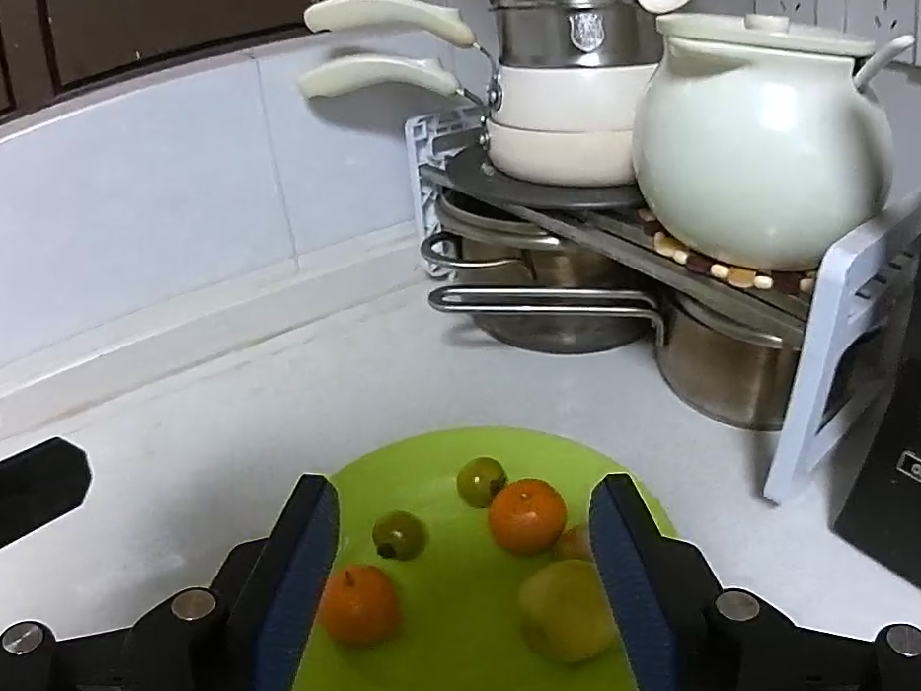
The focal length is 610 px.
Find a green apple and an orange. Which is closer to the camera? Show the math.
Green apple: pixel (567, 622), depth: about 23.7 cm
Orange: pixel (529, 510), depth: about 30.4 cm
Depths: 23.7 < 30.4
Closer: green apple
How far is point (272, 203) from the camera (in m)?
0.515
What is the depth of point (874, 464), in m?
0.267
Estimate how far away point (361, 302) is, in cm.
58.6
